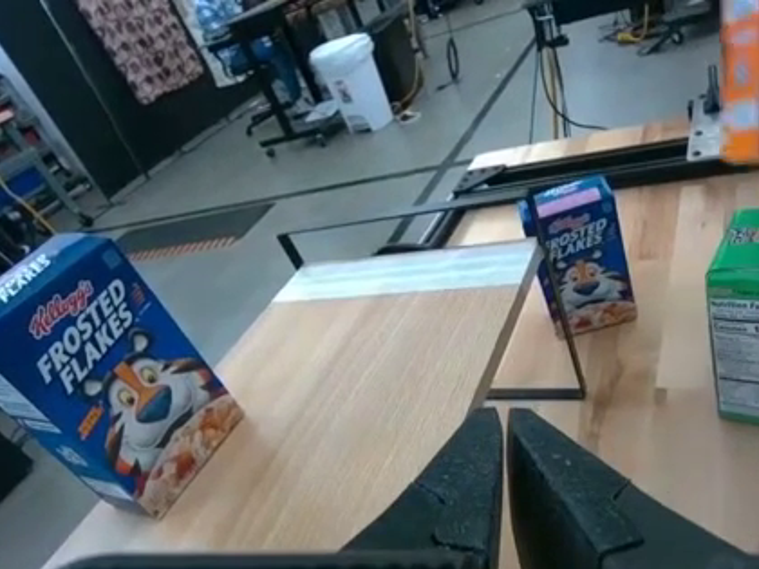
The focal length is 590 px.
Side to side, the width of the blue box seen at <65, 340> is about 0.08m.
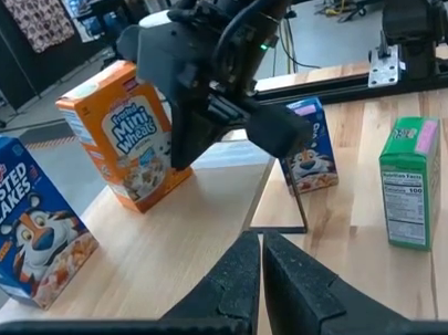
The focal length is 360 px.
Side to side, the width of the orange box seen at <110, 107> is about 0.08m.
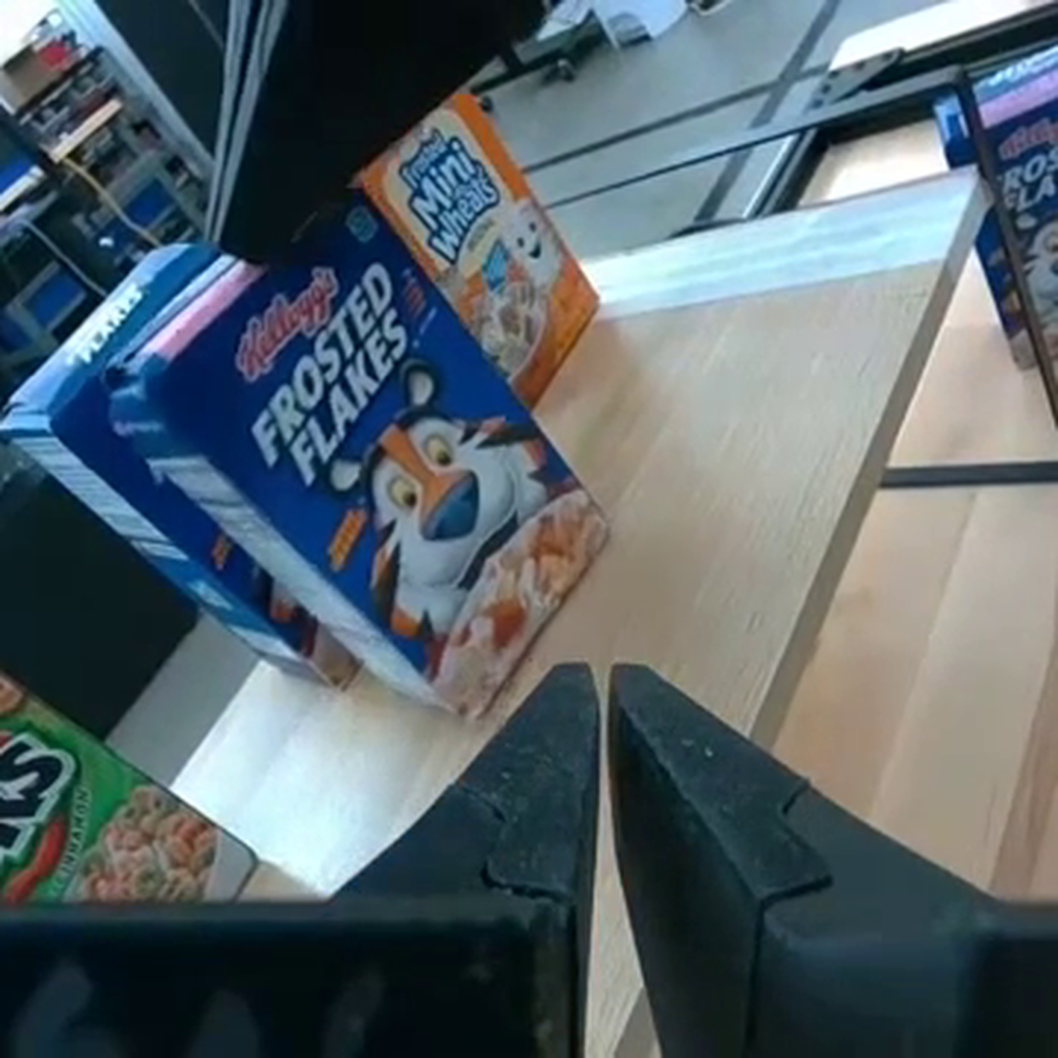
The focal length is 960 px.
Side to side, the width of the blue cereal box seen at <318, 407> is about 0.08m.
